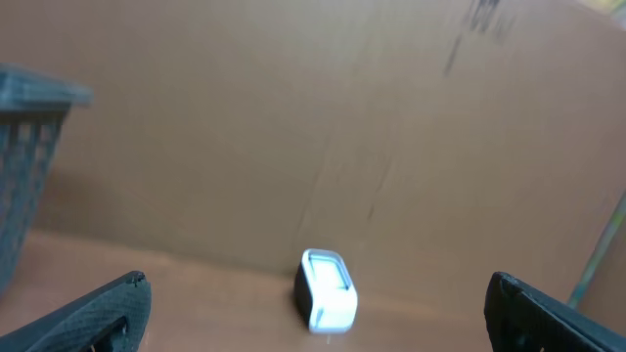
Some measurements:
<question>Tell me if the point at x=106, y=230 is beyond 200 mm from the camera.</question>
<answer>Yep</answer>
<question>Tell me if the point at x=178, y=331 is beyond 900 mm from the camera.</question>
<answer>Nope</answer>
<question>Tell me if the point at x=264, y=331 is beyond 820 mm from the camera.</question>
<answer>Nope</answer>
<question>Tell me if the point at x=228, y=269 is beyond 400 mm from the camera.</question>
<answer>Yep</answer>
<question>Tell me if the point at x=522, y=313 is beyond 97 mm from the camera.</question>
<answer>Nope</answer>
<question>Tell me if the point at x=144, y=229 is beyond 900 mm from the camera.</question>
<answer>Nope</answer>
